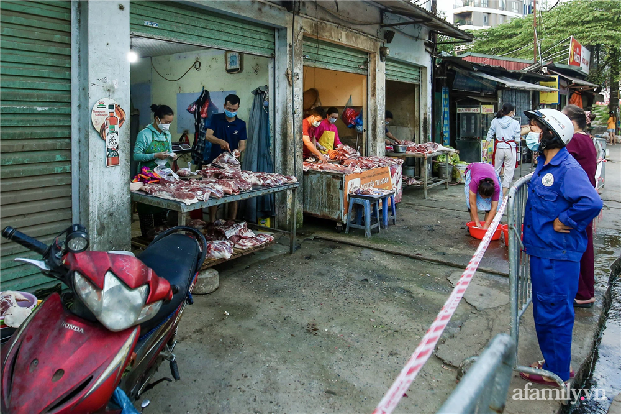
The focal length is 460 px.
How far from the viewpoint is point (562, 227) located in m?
3.15

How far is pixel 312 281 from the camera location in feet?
17.9

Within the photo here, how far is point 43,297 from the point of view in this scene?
13.9 ft

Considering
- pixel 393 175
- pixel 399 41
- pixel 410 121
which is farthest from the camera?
pixel 410 121

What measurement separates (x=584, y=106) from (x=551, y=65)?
11.4 m

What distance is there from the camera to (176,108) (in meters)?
9.84

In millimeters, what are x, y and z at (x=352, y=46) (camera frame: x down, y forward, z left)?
(-3119, 8883, -817)

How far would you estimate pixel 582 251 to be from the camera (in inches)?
125

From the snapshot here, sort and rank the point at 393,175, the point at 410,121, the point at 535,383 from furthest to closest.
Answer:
the point at 410,121, the point at 393,175, the point at 535,383

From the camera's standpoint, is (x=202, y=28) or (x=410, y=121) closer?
(x=202, y=28)

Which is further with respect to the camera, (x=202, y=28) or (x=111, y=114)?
(x=202, y=28)

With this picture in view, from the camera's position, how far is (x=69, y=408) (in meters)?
2.05

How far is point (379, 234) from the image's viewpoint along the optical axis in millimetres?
7570

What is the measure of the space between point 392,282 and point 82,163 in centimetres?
368

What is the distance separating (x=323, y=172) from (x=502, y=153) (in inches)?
193

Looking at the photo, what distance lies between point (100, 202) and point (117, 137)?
722mm

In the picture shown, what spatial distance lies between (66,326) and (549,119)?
11.1ft

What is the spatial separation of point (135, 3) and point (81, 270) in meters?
3.98

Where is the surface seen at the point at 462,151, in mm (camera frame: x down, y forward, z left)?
(-1768, 14648, -4883)

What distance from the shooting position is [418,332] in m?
4.24

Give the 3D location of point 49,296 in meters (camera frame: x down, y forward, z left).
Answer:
(0.48, 2.44, 1.40)

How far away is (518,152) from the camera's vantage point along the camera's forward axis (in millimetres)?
14266

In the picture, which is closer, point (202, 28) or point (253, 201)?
point (202, 28)
